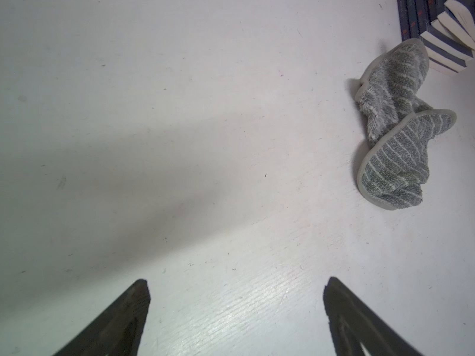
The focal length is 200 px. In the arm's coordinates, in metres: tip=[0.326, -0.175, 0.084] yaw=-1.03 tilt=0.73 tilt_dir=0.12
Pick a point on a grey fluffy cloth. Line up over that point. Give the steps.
Grey fluffy cloth: at (405, 122)
Going straight down, the gripper lands at: (206, 257)
Error right in the picture ≈ 0.251 m
Error up in the picture ≈ 0.142 m
Picture right, in the arm's axes = (cos(yaw), sin(yaw)) = (cos(-1.03), sin(-1.03)) = (0.515, -0.857)
Picture up, in the arm's axes = (-sin(yaw), cos(yaw)) = (0.857, 0.515)
Move = error right * picture right + error up * picture up = 0.251 * (0.515, -0.857) + 0.142 * (0.857, 0.515) = (0.251, -0.142) m
New position = tip + move = (0.326, -0.175) + (0.251, -0.142) = (0.577, -0.317) m
Length of the move = sqrt(0.251^2 + (-0.142)^2) = 0.288 m
Lined up before moving (within 0.02 m)? 0.288 >= 0.02, so no
